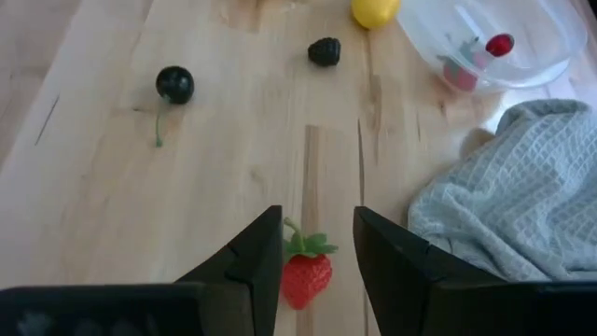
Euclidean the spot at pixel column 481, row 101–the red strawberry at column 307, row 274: 9.7 inches.
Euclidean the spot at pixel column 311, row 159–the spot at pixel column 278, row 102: 2.0 inches.
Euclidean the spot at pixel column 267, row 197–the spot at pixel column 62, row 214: 4.6 inches.
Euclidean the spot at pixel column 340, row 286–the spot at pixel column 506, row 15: 14.4 inches.
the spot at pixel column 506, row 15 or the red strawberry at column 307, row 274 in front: The red strawberry at column 307, row 274.
